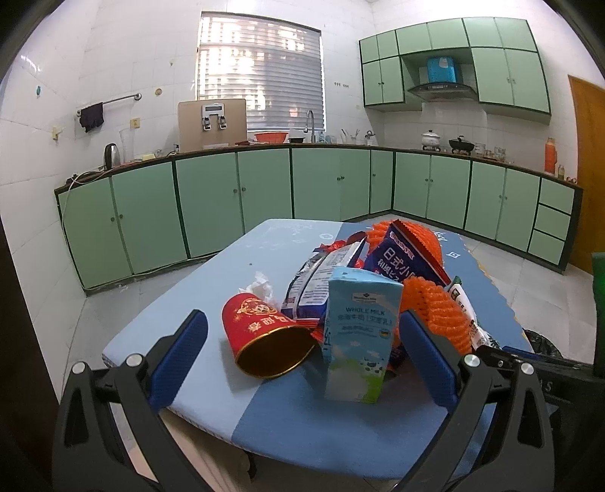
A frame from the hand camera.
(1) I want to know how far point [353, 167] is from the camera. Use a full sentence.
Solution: The distance from the camera to point [353, 167] comes out to 209.9 cm.
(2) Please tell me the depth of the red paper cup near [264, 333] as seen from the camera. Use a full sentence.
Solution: The red paper cup near [264, 333] appears at a camera distance of 18.1 cm.
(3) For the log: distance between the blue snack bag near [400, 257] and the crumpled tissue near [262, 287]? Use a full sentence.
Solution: The blue snack bag near [400, 257] and the crumpled tissue near [262, 287] sit about 16.9 cm from each other.
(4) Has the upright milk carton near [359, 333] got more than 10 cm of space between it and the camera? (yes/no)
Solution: Yes.
